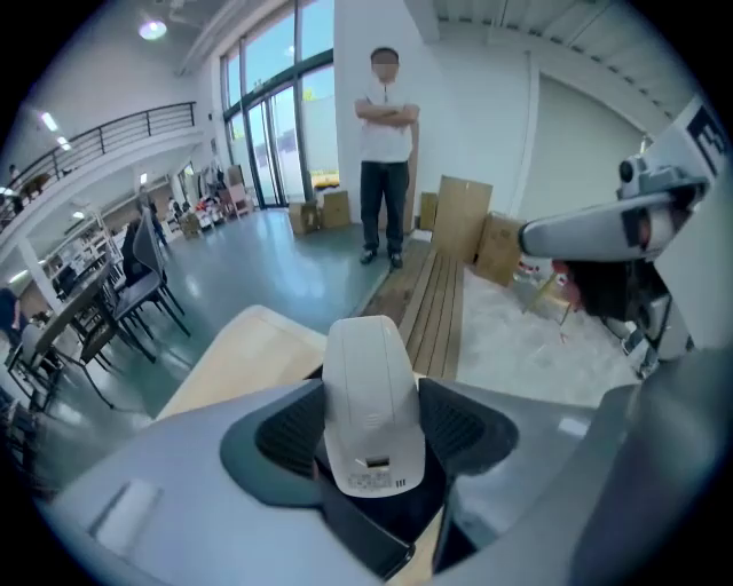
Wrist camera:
[INFO] the person at column 387, row 150 range from camera: 0.89 m.
[INFO] the point at column 436, row 228 compared to the point at column 252, row 294, nearer: The point at column 252, row 294.
[INFO] range to the point at column 355, row 232: 2.05 m.
